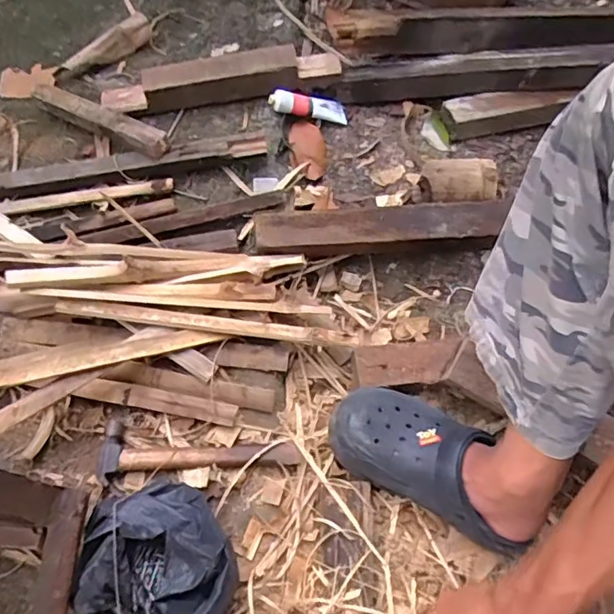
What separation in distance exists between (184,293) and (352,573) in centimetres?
39.2

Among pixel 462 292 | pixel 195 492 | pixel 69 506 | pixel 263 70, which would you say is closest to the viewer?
pixel 69 506

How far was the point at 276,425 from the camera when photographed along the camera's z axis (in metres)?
0.700

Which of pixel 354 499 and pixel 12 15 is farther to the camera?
pixel 12 15

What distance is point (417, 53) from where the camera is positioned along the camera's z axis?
931 mm

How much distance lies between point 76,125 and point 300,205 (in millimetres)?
395

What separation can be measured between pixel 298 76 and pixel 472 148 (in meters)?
0.316

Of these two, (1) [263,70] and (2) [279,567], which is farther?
(1) [263,70]

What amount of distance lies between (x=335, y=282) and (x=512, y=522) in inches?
15.45

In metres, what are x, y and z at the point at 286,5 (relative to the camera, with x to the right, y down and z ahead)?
(-0.039, -0.553, 1.005)

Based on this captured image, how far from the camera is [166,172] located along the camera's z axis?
836 mm

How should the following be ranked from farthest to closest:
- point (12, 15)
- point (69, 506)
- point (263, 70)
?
point (12, 15)
point (263, 70)
point (69, 506)

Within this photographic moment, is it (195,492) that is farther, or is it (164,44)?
(164,44)

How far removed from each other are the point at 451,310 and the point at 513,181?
28.5cm

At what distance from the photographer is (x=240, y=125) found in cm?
89.6

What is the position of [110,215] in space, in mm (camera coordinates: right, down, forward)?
(-283, -132, 773)

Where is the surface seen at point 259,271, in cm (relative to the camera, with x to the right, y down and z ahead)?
(-6.4, -4.6, 71.6)

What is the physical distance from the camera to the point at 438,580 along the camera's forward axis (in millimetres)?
638

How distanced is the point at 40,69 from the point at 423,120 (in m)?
0.673

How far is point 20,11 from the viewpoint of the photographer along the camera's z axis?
3.238 ft

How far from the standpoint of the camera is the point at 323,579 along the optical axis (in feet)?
1.985

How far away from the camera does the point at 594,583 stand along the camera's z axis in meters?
0.369

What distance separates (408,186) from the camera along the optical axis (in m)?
0.878
